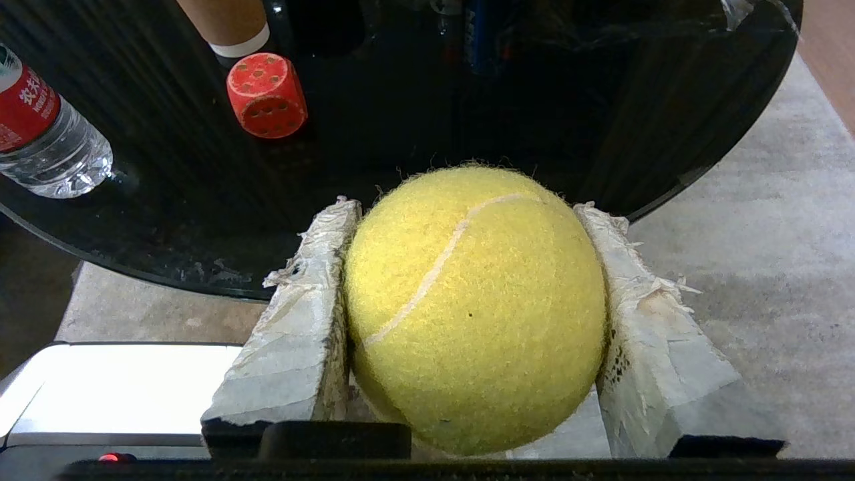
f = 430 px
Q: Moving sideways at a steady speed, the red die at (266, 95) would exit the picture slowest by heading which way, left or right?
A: right
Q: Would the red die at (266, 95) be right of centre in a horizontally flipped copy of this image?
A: yes
